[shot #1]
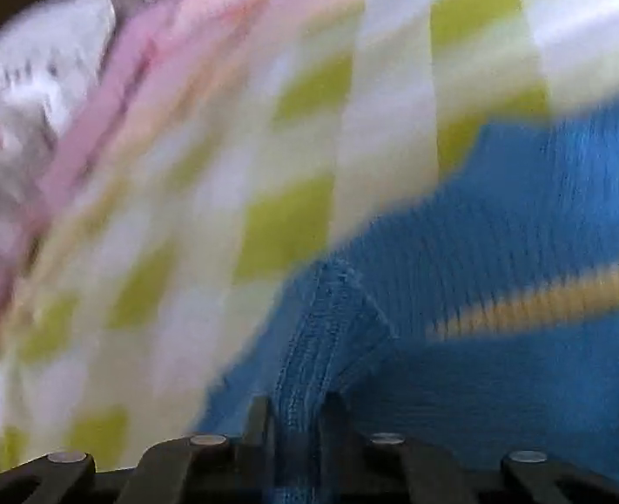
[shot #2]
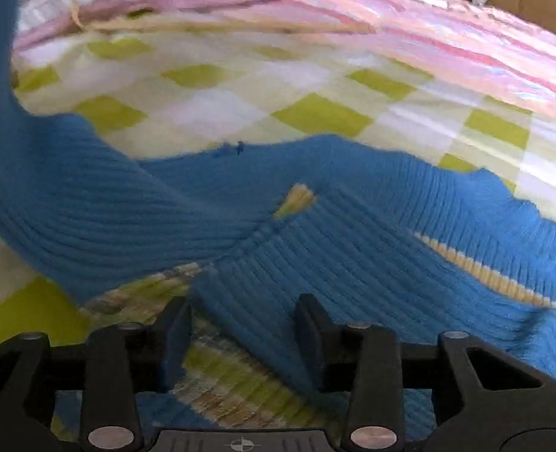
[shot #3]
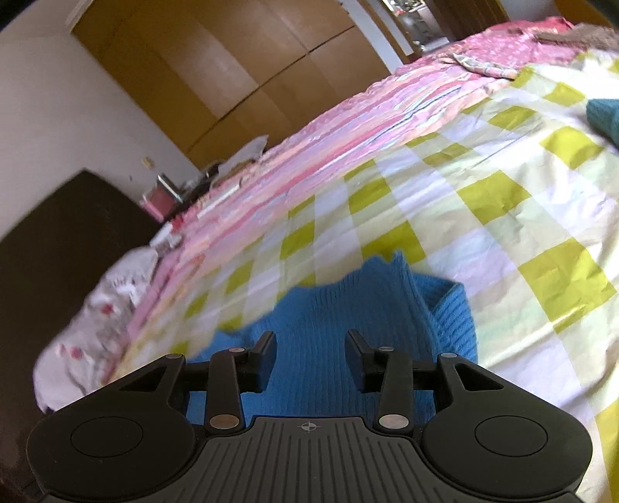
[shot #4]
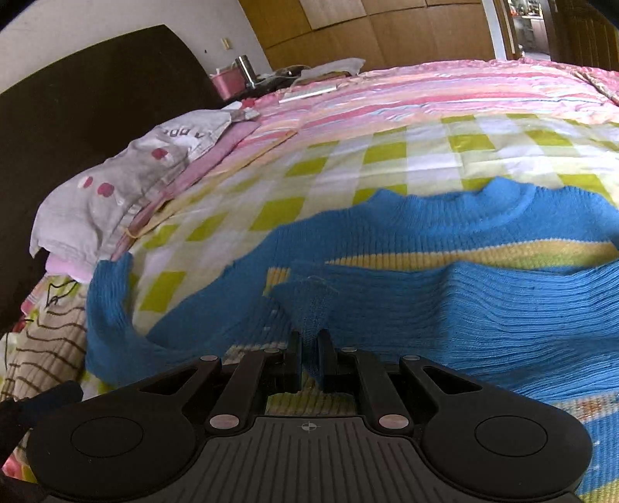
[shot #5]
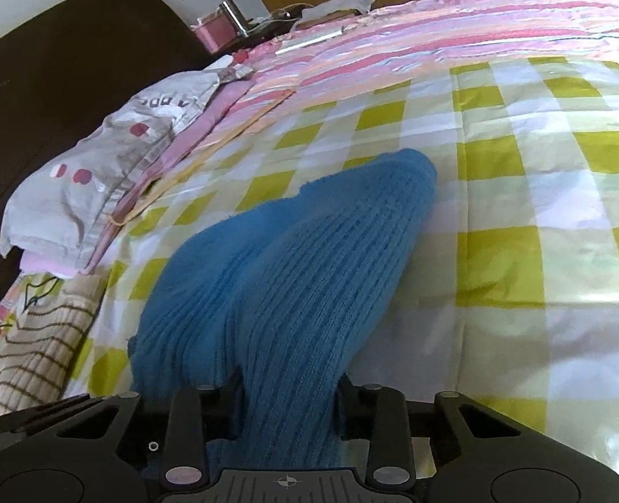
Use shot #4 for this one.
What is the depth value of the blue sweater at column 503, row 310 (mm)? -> The distance between the lens and the blue sweater at column 503, row 310 is 141 millimetres.
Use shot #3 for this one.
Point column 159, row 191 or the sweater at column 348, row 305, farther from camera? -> Of the two, point column 159, row 191 and the sweater at column 348, row 305, the farther is point column 159, row 191.
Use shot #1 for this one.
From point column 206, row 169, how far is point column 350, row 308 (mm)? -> Point column 206, row 169 and point column 350, row 308 are 281 millimetres apart.
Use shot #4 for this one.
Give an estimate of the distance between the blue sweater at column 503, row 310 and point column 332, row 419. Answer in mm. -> The distance separating the blue sweater at column 503, row 310 and point column 332, row 419 is roughly 137 millimetres.
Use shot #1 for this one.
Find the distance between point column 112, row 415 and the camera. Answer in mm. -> The z-distance from the camera to point column 112, row 415 is 320 millimetres.
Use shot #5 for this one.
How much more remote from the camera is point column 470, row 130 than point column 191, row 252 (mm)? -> Behind point column 191, row 252, at a greater camera distance, sits point column 470, row 130, by 81 millimetres.
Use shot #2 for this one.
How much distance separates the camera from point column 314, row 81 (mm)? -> From where the picture was taken, point column 314, row 81 is about 356 millimetres away.
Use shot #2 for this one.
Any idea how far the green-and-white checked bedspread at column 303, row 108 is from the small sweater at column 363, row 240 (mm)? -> The 3D distance between the green-and-white checked bedspread at column 303, row 108 and the small sweater at column 363, row 240 comes to 159 millimetres.
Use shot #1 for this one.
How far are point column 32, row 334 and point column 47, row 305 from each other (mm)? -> The distance from point column 32, row 334 to point column 47, row 305 is 25 millimetres.
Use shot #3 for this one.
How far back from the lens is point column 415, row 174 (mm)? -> From the lens, point column 415, row 174 is about 308 millimetres away.
